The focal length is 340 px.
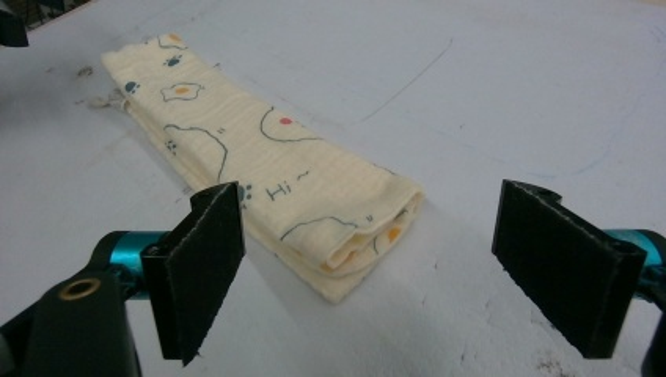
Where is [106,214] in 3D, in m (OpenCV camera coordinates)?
(-0.152, 0.018, 0.227)

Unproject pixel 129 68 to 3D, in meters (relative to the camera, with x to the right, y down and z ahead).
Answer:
(-0.167, -0.099, 0.279)

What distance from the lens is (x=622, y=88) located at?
21.8 centimetres

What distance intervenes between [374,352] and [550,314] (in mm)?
88

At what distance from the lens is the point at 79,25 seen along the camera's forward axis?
0.430 m

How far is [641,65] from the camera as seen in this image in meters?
0.227

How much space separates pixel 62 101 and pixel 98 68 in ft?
0.171

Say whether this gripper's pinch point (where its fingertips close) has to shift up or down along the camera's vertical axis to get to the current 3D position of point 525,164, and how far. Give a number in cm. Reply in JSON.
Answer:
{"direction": "up", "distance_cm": 2.0}

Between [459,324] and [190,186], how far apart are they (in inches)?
6.98

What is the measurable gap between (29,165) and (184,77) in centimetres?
14.5

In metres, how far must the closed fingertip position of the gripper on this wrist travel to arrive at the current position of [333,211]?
0.056

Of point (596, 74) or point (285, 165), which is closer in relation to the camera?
point (285, 165)

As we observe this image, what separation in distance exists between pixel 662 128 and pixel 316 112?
0.210m

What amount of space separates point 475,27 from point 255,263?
25.8 cm

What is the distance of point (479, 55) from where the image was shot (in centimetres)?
26.1

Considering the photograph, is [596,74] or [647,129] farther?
[596,74]

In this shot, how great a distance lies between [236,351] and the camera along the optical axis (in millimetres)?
161

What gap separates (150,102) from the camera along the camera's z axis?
25.0 cm

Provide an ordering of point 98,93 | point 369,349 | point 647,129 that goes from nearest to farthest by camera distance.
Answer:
point 369,349
point 647,129
point 98,93

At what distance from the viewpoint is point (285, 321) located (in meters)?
0.166

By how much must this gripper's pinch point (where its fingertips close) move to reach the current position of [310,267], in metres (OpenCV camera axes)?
(-0.020, 0.032, 0.053)

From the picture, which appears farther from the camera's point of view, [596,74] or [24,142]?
[24,142]

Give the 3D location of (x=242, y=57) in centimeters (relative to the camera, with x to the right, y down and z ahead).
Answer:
(-8.3, -12.2, 31.7)

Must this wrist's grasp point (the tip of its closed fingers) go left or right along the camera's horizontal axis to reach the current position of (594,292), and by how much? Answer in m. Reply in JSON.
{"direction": "right", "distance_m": 0.044}

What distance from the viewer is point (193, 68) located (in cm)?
28.0

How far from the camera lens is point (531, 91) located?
230 millimetres

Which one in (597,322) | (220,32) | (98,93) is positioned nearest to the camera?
(597,322)
